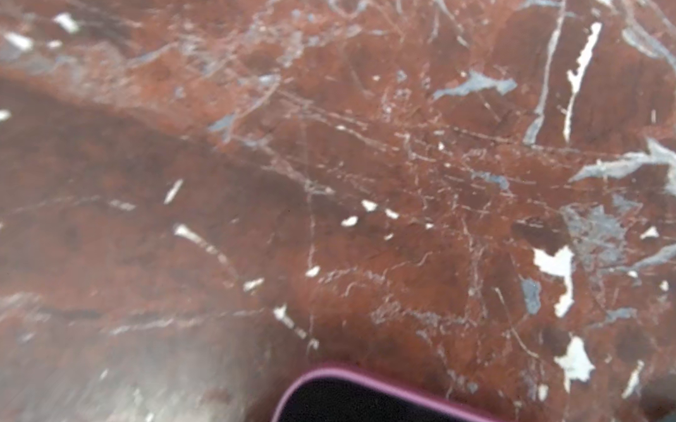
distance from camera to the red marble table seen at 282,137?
11.2cm

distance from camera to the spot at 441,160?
10.8cm

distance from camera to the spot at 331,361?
10.6cm

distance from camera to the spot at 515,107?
10.8cm

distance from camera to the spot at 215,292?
11.0cm

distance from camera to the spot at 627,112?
10.5cm

